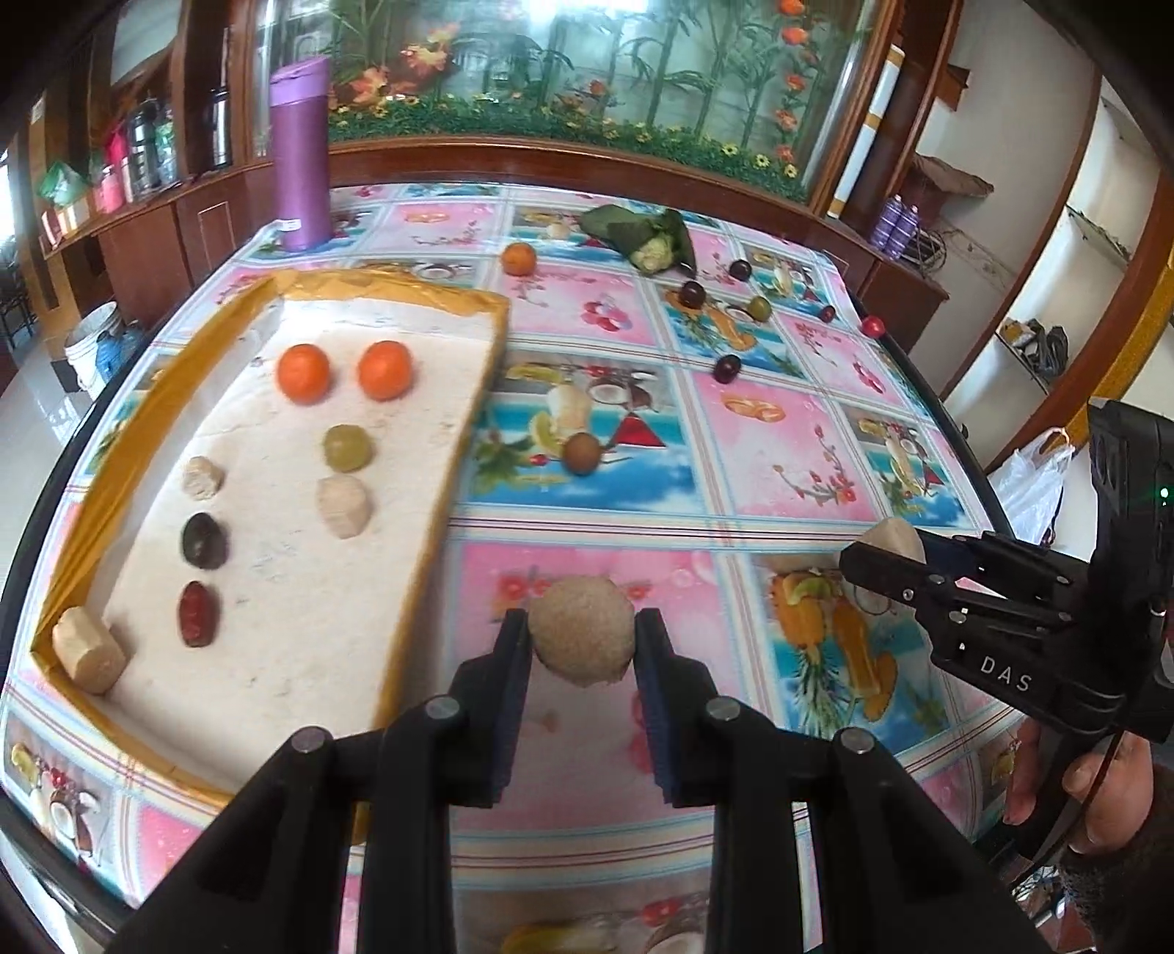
If the arm slides the round tan fruit at 582,638 to the right in the image, does that move it toward or away from the beige chunk?
toward
If you ran np.fliplr on the photo, which side would the beige chunk appear on, right or left?
left
If a scanner bar swept this photo starting at its right side, which would it pass over sooner, the red fruit at 872,326 or the brown fruit at 582,452?
the red fruit
Of the round tan fruit at 582,638 and the brown fruit at 582,452, is the brown fruit at 582,452 the one that isn't nearer the camera?
yes
After exchanging the two side halves of this picture, would the left half contain the red fruit at 872,326?
yes
Of the statements the beige chunk is nearer or the red fruit at 872,326 is nearer, regarding closeness to the lens, which one is an error?
the red fruit is nearer
